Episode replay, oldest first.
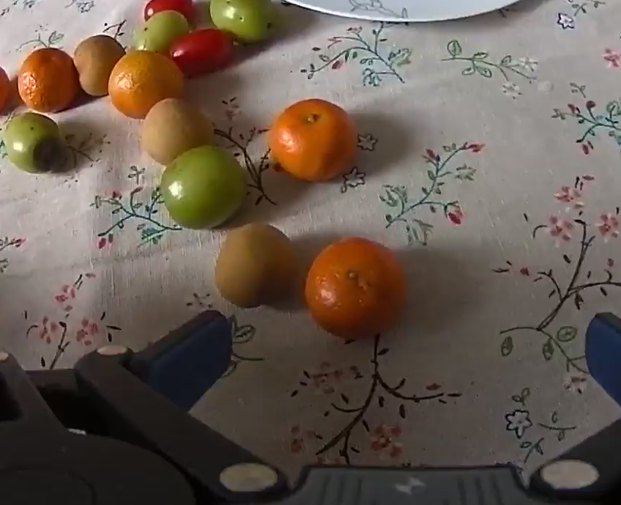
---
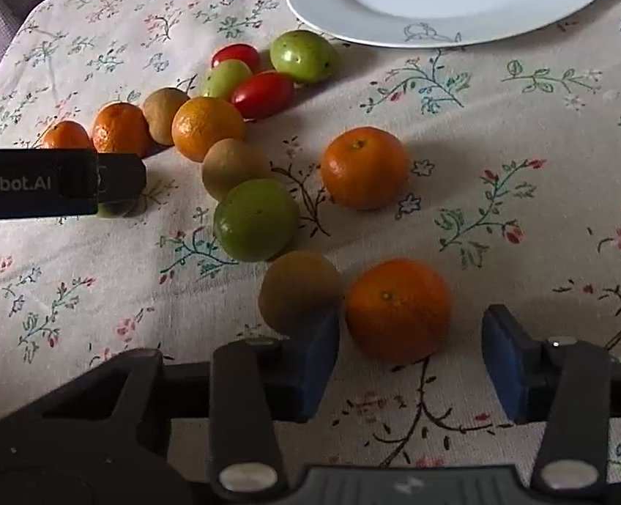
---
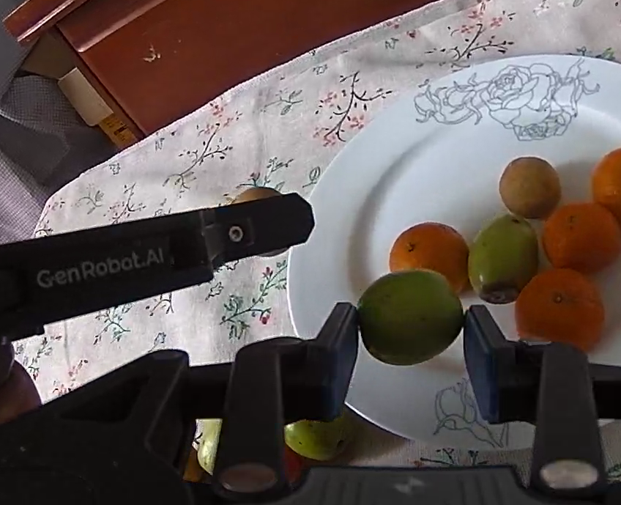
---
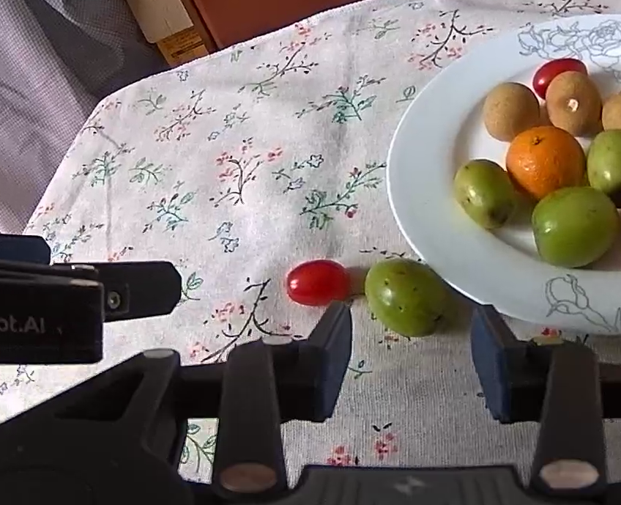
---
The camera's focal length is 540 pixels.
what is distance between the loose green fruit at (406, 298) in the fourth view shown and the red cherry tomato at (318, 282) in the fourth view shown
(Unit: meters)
Looks like 0.045 m.

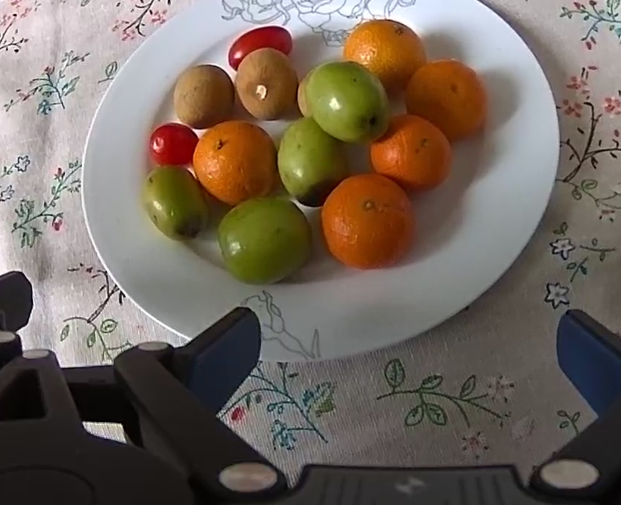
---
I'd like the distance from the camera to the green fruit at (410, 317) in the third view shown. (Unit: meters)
About 0.134 m.

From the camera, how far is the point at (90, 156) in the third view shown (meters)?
0.636 m from the camera.

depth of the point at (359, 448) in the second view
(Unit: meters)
About 0.161 m from the camera.

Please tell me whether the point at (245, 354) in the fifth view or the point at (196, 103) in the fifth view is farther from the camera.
The point at (196, 103) in the fifth view is the farther one.

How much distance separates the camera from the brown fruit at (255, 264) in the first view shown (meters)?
Approximately 0.177 m.

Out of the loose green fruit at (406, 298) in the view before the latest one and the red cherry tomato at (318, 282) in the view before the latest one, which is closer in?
The loose green fruit is in front.

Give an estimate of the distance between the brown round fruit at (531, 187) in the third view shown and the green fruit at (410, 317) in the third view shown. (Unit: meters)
~0.102 m

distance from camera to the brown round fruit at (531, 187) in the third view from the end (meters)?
0.203 m.

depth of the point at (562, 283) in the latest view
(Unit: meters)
It's 0.179 m away.

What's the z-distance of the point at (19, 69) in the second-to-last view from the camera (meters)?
Approximately 0.542 m.

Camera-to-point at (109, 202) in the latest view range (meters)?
The point at (109, 202) in the latest view sits about 0.217 m away.

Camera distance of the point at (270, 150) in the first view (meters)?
Roughly 0.211 m from the viewpoint.

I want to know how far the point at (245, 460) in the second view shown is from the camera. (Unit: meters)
Somewhere near 0.067 m.

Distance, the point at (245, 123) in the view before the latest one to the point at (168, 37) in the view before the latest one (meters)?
The distance is about 0.293 m.

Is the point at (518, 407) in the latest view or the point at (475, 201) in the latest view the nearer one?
The point at (518, 407) in the latest view, it seems.

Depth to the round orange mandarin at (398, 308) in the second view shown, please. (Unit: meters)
The depth is 0.154 m.

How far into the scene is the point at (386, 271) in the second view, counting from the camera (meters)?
Looks like 0.163 m.

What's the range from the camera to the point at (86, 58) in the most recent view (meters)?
Depth: 0.280 m.

